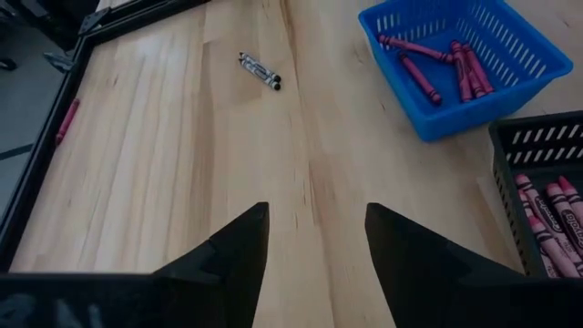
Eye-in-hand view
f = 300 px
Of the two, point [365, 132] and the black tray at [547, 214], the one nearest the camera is the black tray at [547, 214].
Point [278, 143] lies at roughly 328 mm from the camera.
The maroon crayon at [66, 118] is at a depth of 469 mm.
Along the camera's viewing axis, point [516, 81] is 260 mm out.
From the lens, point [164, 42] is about 505 mm away.
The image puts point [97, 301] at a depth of 34 mm.
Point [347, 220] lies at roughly 264 mm from the camera.
